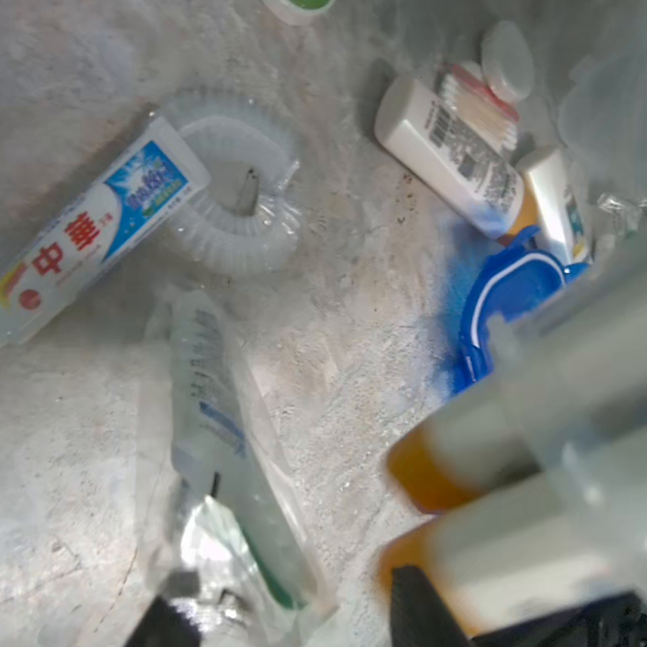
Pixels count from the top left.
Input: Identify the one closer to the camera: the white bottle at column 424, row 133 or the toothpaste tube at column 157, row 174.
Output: The toothpaste tube is closer to the camera.
